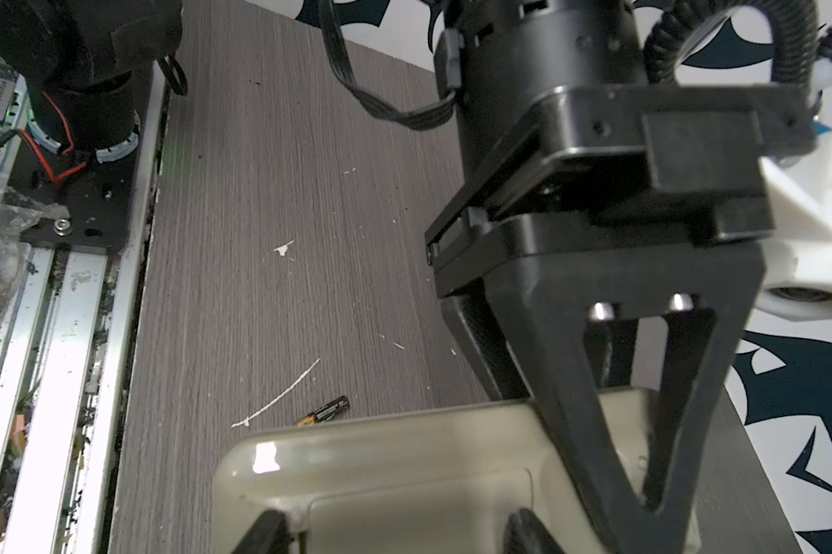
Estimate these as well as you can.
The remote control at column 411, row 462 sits 15 mm from the gripper's fingertips.
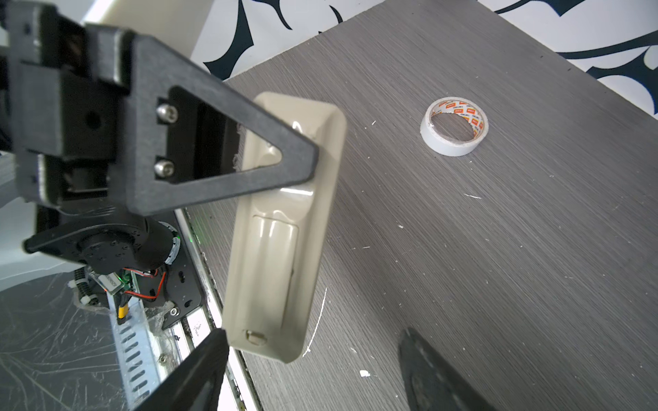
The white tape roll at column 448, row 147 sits 354 mm from the gripper's fingertips.
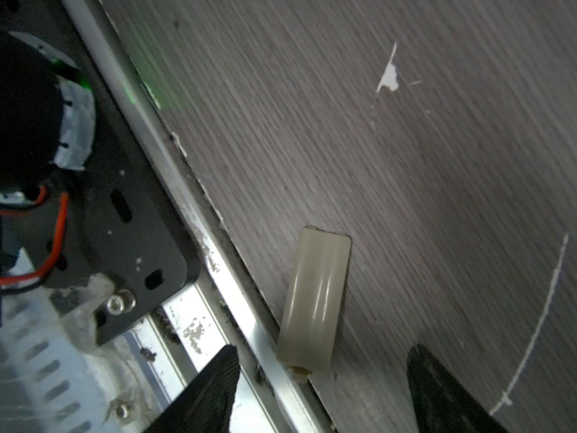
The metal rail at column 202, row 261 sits 69 mm from the gripper's fingertips.
